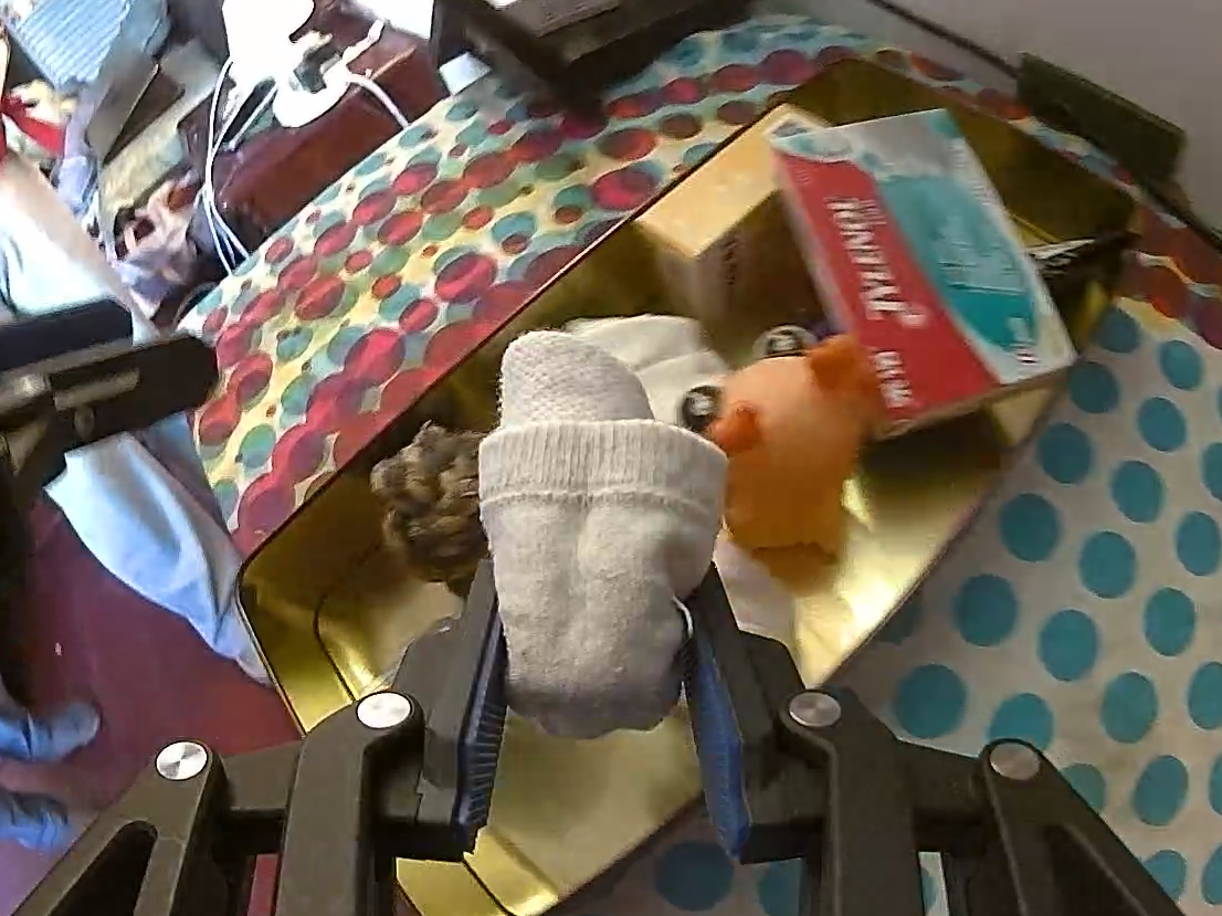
Suppose a pointer is wrongly resting on the orange toy instead of the white sock at column 602, row 503. To fix it, should it slide left or right in the picture? -> left
If this photo were flipped left-to-right, would the rough knitted brownish ball appear to the left or right of the orange toy? -> right
If a lamp at the camera lit two equally pale objects, which would get more light, the rough knitted brownish ball or the white sock at column 602, row 503? -> the white sock
Should a planner that only sees the right half of the picture be able to grasp the rough knitted brownish ball? -> no
